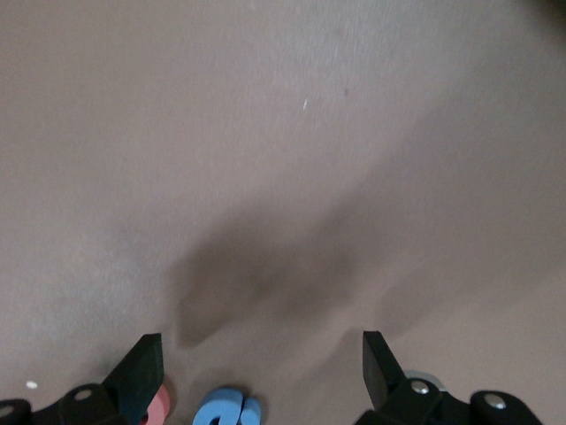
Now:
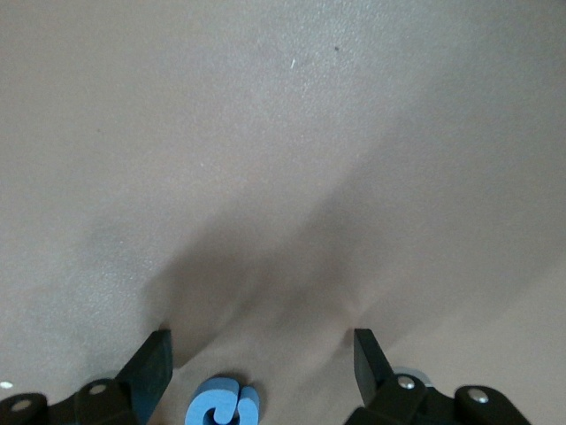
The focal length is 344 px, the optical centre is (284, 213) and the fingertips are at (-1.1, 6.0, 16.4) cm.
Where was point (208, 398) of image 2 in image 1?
[213, 408]
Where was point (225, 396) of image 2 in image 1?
[230, 407]
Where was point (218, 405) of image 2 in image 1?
[223, 415]
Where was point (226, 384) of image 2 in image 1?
[231, 395]
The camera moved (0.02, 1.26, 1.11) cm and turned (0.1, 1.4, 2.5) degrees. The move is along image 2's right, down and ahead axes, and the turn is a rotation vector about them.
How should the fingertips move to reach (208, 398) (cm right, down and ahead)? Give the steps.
Match in image 1: (213, 408)
Lens distortion: small
Without the rotation = (213, 408) rotated by (-0.1, -1.4, -2.5) degrees = (213, 413)
Disparity in y = 413 − 398 = 15 px
Pixels from centre = 413 − 213 = 200 px
Depth = (focal length × move down − pixels from centre × move ahead) / disparity = (344 × 1.26 − 200 × 1.11) / 15 = (433.44 − 222) / 15 = 211.44 / 15 = 14.1 cm
Right of the camera = (x − centre x) × depth / focal length = (208 − 284) × 14.1 / 344 = -3.1 cm
Down from the camera = (y − centre y) × depth / focal length = (398 − 213) × 14.1 / 344 = 7.6 cm
Offset = (right, down, depth) − fingertips = (-3.1, 7.6, 14.1) − (-1.1, 6.0, 16.4) = (-2.0, 1.6, -2.3) cm
Between the fingers? maybe
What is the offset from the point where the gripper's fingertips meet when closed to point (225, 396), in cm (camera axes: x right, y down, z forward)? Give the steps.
Match in image 1: (230, 407)
Lens distortion: small
Without the rotation = (230, 407) rotated by (-0.1, -1.4, -2.5) degrees = (230, 411)
Disparity in y = 411 − 396 = 15 px
Pixels from centre = 411 − 213 = 198 px
Depth = (focal length × move down − pixels from centre × move ahead) / disparity = (344 × 1.26 − 198 × 1.11) / 15 = (433.44 − 219.78) / 15 = 213.66 / 15 = 14.2 cm
Right of the camera = (x − centre x) × depth / focal length = (225 − 284) × 14.2 / 344 = -2.4 cm
Down from the camera = (y − centre y) × depth / focal length = (396 − 213) × 14.2 / 344 = 7.6 cm
Offset = (right, down, depth) − fingertips = (-2.4, 7.6, 14.2) − (-1.1, 6.0, 16.4) = (-1.3, 1.6, -2.2) cm
Between the fingers? maybe
